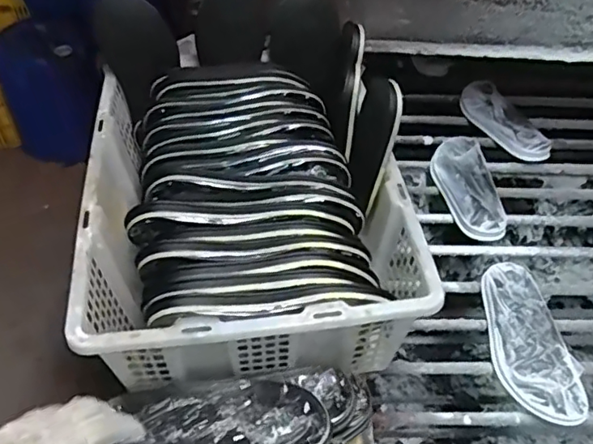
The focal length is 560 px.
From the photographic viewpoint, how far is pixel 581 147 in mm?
1039

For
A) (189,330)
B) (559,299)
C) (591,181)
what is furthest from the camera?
(559,299)

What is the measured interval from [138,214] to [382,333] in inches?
10.80

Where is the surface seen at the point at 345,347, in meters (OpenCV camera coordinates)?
(0.051, 0.131, 0.588)

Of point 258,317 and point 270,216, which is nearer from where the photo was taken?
point 258,317

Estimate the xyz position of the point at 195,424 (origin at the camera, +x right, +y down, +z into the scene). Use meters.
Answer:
(-0.097, 0.195, 0.544)

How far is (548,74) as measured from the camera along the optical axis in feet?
4.035

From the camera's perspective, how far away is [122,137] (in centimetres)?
79.4

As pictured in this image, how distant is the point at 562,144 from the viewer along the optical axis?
1039 mm

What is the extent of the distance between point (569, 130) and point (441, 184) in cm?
33.8

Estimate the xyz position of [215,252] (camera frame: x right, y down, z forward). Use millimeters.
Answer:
(-80, 30, 556)

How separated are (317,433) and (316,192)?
9.69 inches

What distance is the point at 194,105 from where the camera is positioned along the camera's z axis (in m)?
0.718

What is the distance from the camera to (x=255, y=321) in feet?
1.665

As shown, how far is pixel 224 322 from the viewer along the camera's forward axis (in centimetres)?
50.3

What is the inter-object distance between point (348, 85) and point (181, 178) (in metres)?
0.221

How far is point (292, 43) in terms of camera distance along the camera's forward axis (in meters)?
0.845

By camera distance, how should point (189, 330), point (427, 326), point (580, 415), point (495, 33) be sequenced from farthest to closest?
point (495, 33)
point (427, 326)
point (580, 415)
point (189, 330)

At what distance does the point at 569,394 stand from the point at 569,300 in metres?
0.605

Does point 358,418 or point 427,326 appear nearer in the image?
point 358,418

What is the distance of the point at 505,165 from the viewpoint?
39.64 inches

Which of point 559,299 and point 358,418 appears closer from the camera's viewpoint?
point 358,418

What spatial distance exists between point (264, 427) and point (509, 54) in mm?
651
